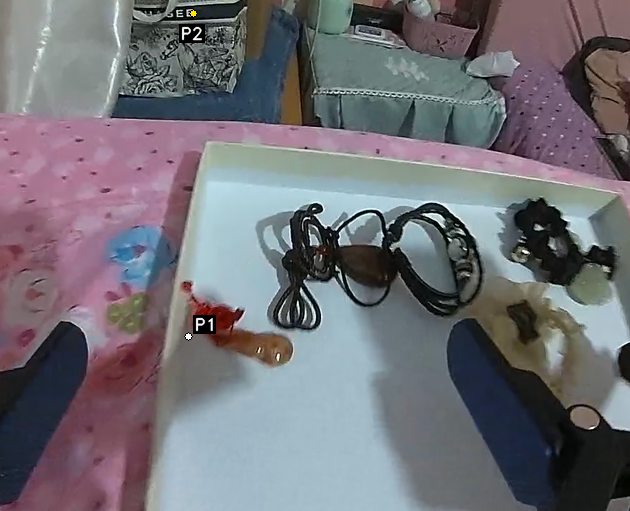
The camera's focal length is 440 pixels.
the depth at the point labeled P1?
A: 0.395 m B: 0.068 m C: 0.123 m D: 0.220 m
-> D
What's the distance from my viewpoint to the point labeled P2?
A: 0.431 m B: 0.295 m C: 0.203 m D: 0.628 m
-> D
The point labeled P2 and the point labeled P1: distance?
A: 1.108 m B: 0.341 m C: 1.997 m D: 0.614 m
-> D
